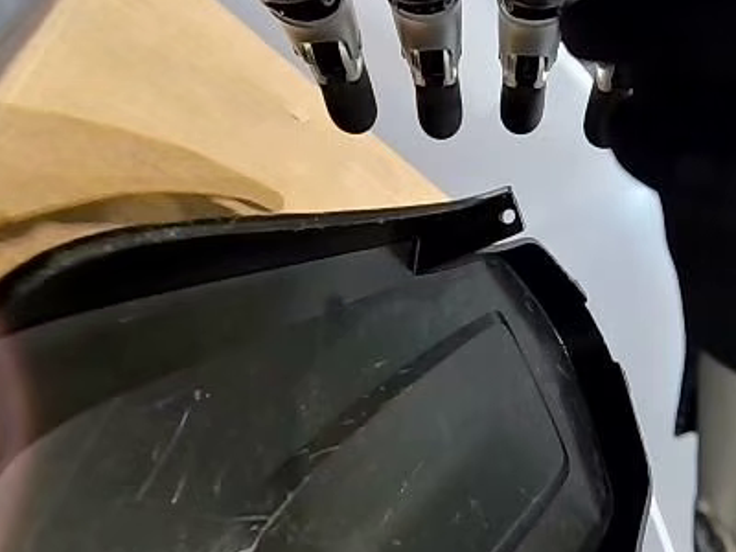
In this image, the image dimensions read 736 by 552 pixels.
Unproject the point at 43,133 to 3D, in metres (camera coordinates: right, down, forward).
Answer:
(-0.085, -0.039, 0.171)

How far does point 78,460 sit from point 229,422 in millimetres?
28

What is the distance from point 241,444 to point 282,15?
9.5 centimetres

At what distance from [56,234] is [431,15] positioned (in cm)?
10.9

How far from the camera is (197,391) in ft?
0.426

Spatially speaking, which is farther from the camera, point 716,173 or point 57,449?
point 57,449

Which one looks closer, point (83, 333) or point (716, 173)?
point (716, 173)

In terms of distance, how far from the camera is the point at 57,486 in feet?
0.361

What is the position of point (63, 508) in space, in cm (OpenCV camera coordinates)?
(-5.0, 3.9, 10.9)

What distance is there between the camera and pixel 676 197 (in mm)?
57

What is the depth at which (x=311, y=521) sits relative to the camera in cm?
13.3

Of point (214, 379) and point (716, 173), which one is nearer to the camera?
point (716, 173)

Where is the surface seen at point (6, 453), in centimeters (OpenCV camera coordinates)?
(-5.8, 2.9, 10.8)

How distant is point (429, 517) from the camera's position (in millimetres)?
154

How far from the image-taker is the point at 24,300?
0.386 feet

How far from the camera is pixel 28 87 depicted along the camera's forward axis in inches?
6.90

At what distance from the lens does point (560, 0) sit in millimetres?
127

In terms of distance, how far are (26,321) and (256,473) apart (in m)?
0.052

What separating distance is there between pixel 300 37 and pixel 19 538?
0.112m

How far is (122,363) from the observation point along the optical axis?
0.405 feet
